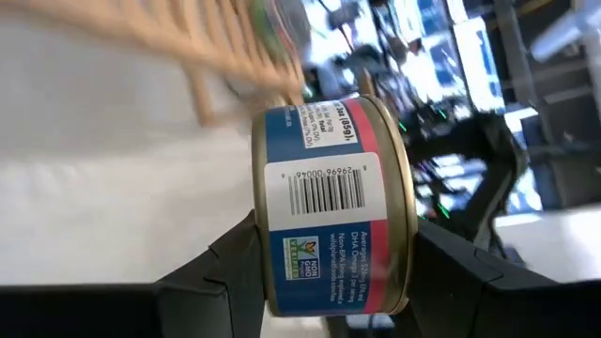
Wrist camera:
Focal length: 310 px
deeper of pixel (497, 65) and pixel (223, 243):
pixel (497, 65)
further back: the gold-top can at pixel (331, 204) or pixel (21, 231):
pixel (21, 231)
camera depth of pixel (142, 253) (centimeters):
32.3
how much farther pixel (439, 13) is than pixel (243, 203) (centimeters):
300.8
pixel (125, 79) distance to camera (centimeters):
35.6
